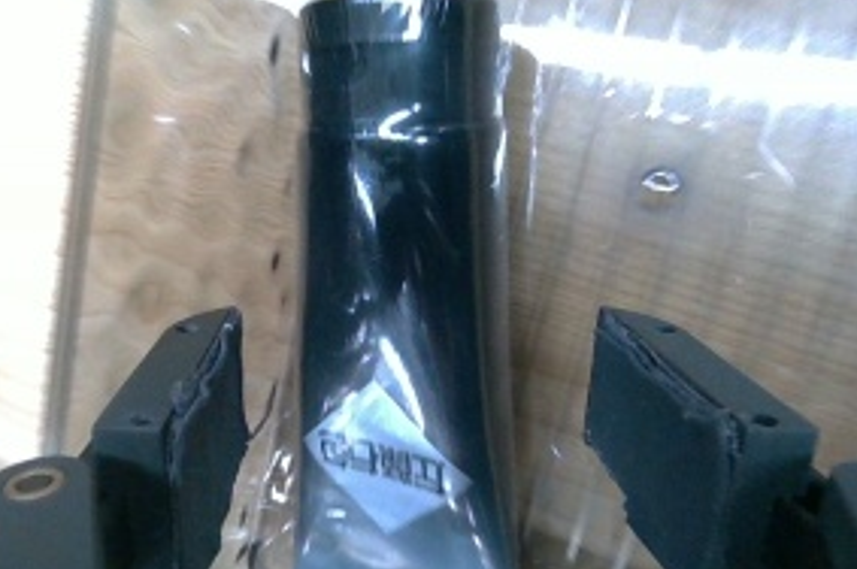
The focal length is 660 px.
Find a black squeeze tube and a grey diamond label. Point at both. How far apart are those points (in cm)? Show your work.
Black squeeze tube: pixel (407, 522), depth ≈ 14.0 cm
Grey diamond label: pixel (370, 446), depth ≈ 13.8 cm
Gap across the image ≈ 1.8 cm
Depth gap = 14.0 - 13.8 = 0.2 cm
Straight-line distance = √(gap across the image² + depth gap²) = √(1.8² + 0.2²) = 1.8 cm
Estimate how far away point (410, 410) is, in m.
0.132
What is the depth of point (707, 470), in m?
0.073
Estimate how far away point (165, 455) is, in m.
0.070
